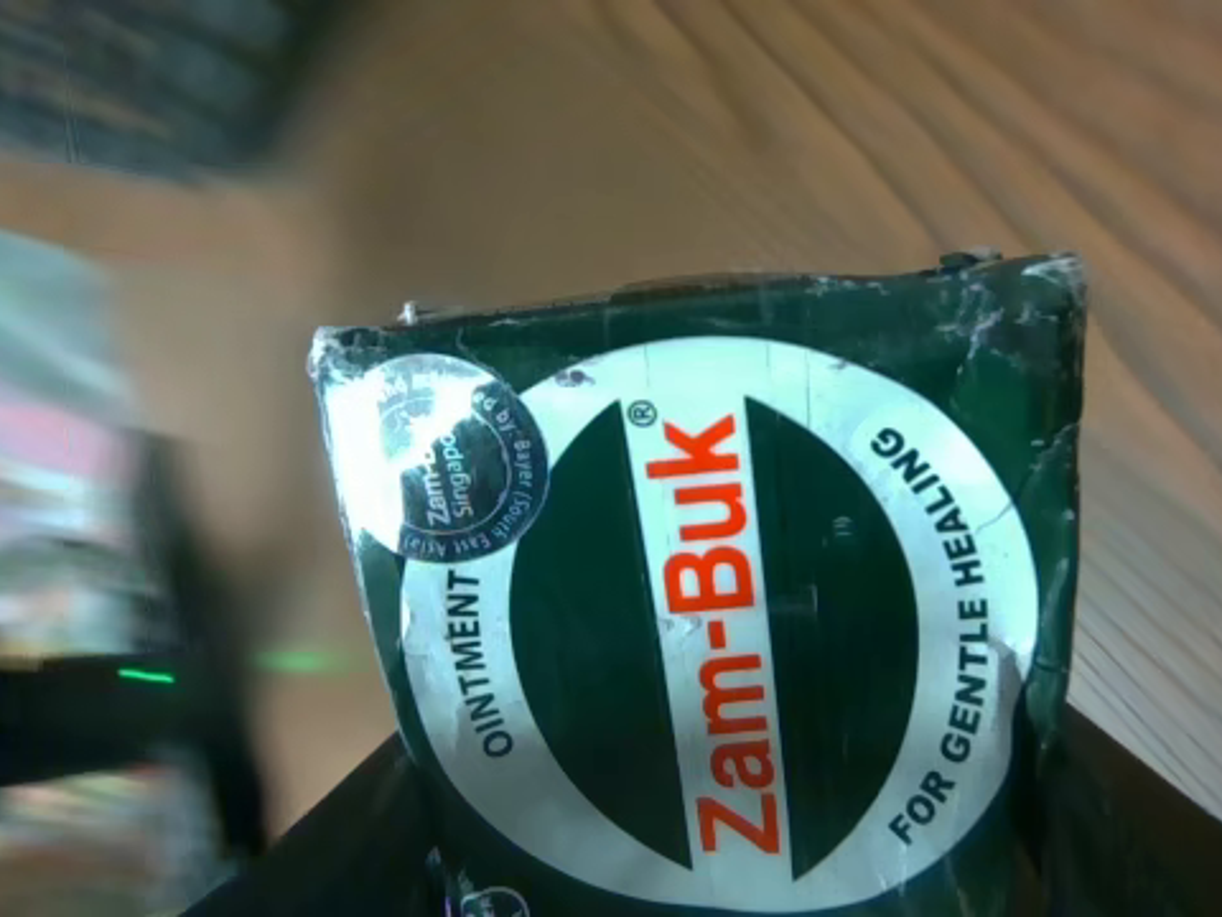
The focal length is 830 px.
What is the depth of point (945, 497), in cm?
6.9
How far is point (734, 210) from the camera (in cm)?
24.7
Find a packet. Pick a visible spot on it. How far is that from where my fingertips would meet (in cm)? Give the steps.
Where the fingertips would meet: at (706, 758), depth ≈ 9.5 cm
Packet: at (706, 487), depth ≈ 7.0 cm
Forward = object depth - fingertip depth = 7.0 - 9.5 = -2.5 cm
Right of the fingertips ≈ 0.0 cm
Down from the fingertips ≈ -3.2 cm
Total distance = √(forward² + right² + down²) = √((-2.5)² + 0.0² + (-3.2)²) = 4.1 cm
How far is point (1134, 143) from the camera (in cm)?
17.4
